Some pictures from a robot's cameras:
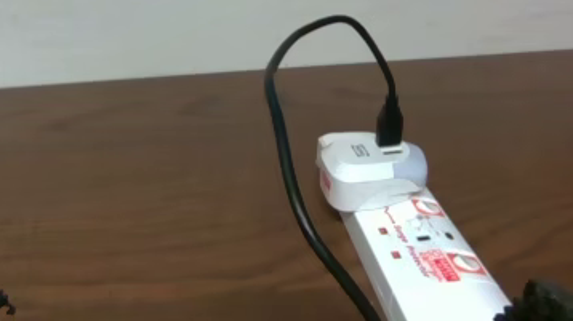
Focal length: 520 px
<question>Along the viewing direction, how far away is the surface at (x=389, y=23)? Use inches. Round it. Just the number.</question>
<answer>25</answer>
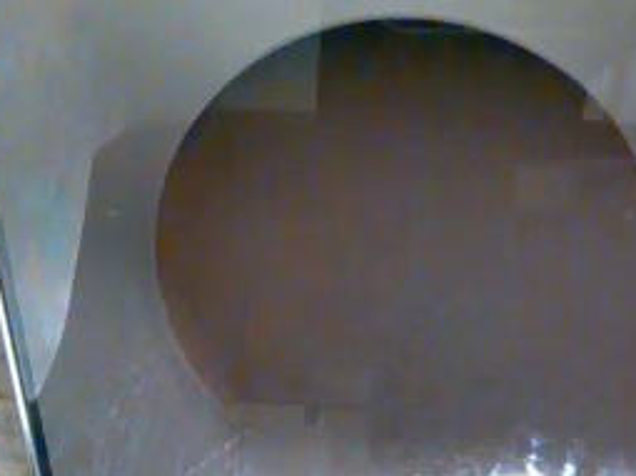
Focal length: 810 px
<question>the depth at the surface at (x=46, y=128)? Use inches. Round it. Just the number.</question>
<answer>3</answer>
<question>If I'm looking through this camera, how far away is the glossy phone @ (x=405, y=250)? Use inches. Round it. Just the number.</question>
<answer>3</answer>
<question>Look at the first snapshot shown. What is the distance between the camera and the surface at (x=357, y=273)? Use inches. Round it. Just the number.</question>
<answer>14</answer>
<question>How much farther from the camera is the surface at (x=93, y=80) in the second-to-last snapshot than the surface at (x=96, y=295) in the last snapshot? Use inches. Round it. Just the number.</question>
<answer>20</answer>
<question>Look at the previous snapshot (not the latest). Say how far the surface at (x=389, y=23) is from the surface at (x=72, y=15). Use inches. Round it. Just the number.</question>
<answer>14</answer>
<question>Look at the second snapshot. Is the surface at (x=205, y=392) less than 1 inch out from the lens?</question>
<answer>Nope</answer>
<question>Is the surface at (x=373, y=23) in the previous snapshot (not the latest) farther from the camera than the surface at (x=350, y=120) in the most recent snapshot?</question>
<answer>Yep</answer>
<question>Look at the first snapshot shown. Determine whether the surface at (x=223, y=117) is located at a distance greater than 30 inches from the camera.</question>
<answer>Nope</answer>
